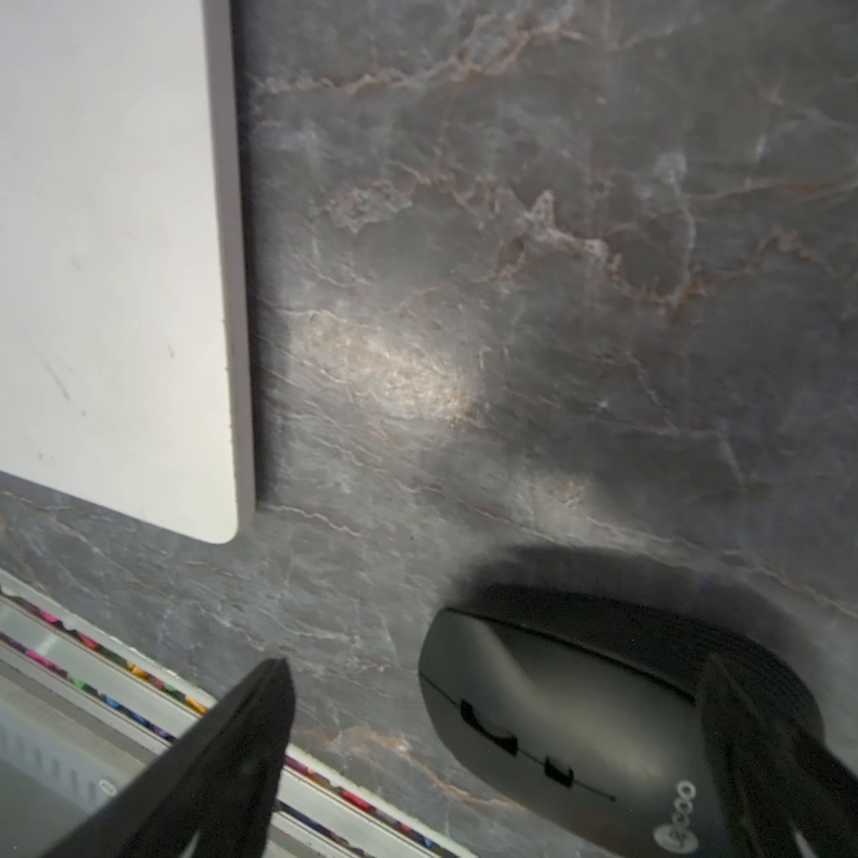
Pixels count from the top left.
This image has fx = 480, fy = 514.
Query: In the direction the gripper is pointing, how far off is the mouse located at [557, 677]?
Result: 16mm.
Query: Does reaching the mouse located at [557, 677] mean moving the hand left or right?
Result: Right.
